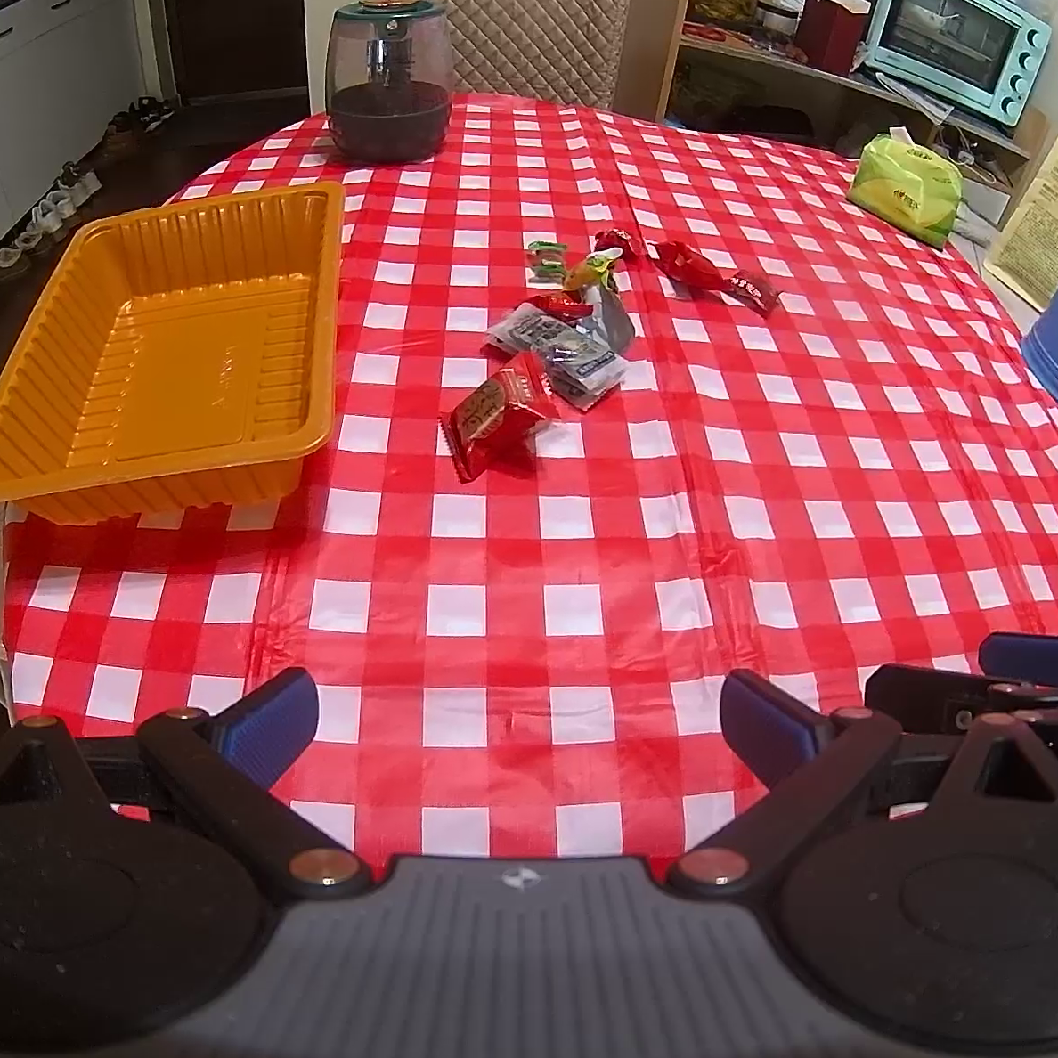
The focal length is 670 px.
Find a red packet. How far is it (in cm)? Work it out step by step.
Position in the image: (515, 399)
Endpoints: (450, 449), (548, 378)
Size in the image = √((548 - 450)² + (449 - 378)²) = 121 px
Physical size ≈ 6.8 cm
Depth = focal length × physical size / size in the image = 670 × 6.8 / 121 = 37.7 cm
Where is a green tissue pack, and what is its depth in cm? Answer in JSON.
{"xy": [905, 182], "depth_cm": 60.7}
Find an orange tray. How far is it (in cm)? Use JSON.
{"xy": [168, 375], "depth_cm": 39.8}
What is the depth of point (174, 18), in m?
2.183
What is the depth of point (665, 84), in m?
1.005
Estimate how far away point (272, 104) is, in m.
2.506
